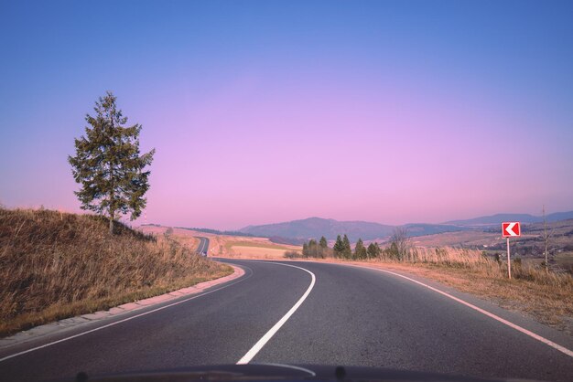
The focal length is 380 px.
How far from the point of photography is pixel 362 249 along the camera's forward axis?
61.0m

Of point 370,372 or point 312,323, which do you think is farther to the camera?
point 312,323

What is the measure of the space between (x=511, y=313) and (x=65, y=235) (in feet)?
50.8

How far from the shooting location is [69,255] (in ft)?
41.3

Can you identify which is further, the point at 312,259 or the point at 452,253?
the point at 312,259

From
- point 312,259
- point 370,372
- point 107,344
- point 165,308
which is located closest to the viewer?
point 370,372

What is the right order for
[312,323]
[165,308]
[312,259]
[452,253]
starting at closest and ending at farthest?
[312,323] < [165,308] < [452,253] < [312,259]

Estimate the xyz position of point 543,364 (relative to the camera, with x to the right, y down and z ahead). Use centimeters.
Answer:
(332, 224, 488)

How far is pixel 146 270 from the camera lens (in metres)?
15.8

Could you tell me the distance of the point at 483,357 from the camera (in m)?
5.17

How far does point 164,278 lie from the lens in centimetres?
1633

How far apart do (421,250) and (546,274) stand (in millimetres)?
13461

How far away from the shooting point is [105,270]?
1298 centimetres

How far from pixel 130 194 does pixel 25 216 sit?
660 cm

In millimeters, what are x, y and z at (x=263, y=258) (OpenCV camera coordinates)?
(-3013, 8685, 48719)

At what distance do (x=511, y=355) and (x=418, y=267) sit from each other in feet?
61.5

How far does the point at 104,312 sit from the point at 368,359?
7444mm

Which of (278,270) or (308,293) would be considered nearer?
(308,293)

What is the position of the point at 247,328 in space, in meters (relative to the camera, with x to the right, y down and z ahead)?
(-0.73, 2.58, 7.07)

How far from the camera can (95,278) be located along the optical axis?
12414 millimetres

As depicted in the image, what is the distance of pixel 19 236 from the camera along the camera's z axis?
12508 mm

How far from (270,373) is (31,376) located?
333 cm

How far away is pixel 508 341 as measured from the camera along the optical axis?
606 cm
